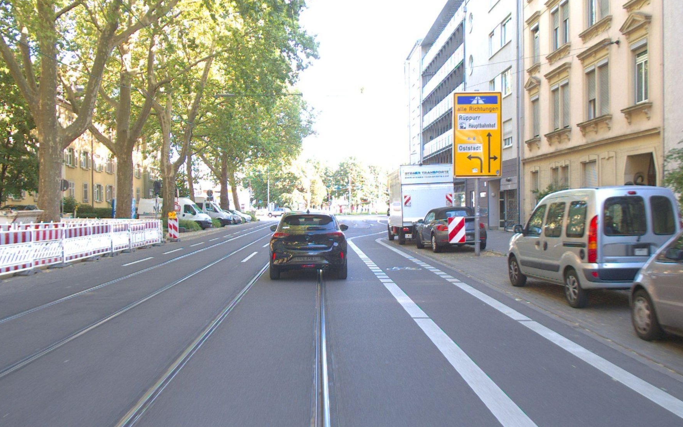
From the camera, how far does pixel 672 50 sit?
18.7 m

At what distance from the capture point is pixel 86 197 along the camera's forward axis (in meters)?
59.4

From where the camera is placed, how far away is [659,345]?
705 cm

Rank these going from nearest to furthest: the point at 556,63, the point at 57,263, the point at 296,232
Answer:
the point at 296,232, the point at 57,263, the point at 556,63

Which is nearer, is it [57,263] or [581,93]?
[57,263]

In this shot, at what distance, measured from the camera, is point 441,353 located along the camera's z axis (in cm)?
666

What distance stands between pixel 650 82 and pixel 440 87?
37803mm

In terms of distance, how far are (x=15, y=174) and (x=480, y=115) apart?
3046 centimetres

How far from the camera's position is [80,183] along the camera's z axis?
191ft

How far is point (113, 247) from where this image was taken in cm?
2181

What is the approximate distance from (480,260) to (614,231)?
6.64 metres

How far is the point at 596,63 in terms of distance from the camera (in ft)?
78.4

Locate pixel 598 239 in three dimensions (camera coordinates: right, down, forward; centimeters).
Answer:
(370, 35, 902)

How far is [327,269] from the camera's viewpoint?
42.4 ft

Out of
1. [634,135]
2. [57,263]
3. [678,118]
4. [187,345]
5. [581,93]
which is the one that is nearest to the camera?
[187,345]

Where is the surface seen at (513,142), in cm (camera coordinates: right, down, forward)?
(935, -369, 3402)

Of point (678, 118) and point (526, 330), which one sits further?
point (678, 118)

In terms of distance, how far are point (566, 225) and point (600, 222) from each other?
0.87m

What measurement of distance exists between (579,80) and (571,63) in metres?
1.20

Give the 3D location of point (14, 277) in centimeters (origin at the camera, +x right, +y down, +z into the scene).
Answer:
(-780, 145, 1485)

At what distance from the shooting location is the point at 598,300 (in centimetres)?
908

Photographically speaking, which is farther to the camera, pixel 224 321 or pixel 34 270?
pixel 34 270

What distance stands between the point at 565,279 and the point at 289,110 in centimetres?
6234
